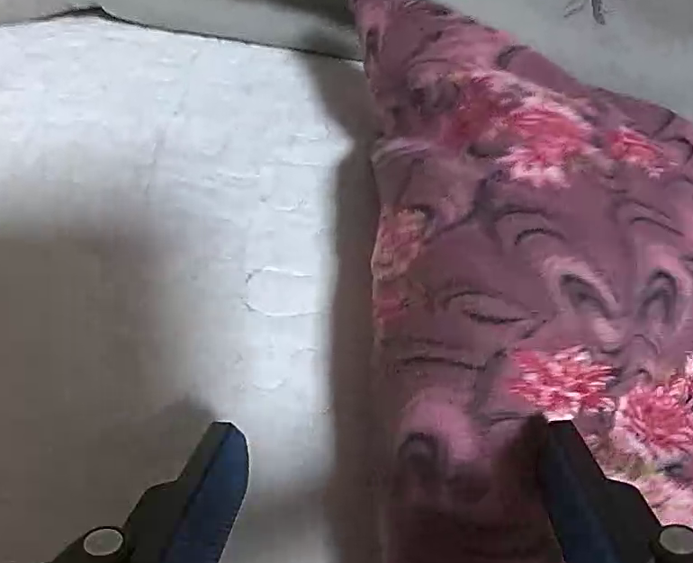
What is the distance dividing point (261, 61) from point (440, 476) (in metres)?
0.189

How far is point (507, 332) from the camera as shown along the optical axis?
4.91 inches

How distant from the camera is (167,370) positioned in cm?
14.4

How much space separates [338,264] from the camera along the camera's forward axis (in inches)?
7.10

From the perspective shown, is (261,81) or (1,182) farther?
(261,81)

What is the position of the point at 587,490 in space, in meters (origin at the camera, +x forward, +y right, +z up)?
(0.088, 0.043, -0.038)

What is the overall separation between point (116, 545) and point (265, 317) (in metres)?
0.093

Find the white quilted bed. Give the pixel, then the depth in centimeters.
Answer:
(15, 203), 15.7 centimeters

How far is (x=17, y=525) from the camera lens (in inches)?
4.31

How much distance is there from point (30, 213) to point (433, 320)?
12.9cm

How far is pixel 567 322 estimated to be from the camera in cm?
12.7

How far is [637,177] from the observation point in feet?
0.489

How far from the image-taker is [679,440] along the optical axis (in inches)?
4.90

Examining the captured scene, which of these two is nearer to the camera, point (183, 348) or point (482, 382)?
point (482, 382)

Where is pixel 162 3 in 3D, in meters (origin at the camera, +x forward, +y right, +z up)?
(0.218, -0.085, 0.124)

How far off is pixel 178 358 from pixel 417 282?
0.222 feet

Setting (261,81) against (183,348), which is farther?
(261,81)

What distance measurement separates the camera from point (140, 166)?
0.179 meters
